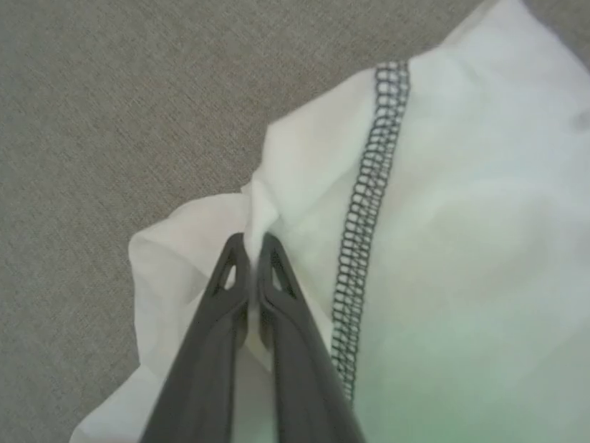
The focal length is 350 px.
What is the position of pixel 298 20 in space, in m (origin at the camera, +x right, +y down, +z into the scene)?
(0.002, -0.081, 0.140)

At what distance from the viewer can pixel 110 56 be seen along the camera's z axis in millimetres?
143

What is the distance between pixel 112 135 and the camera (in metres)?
0.137

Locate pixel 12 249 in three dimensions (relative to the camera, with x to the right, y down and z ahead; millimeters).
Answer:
(-123, 13, 137)

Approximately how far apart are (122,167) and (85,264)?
0.140 feet

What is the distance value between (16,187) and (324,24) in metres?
0.149

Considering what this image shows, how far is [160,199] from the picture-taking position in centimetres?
13.2

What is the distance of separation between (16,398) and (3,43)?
0.166 m

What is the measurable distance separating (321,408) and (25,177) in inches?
6.08

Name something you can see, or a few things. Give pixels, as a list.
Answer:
- garment (497, 240)

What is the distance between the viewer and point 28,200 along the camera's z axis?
137mm

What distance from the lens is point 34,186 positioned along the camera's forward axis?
137mm

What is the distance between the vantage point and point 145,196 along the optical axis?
0.436 feet

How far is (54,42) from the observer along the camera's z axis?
0.146 m

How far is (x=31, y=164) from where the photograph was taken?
0.139m
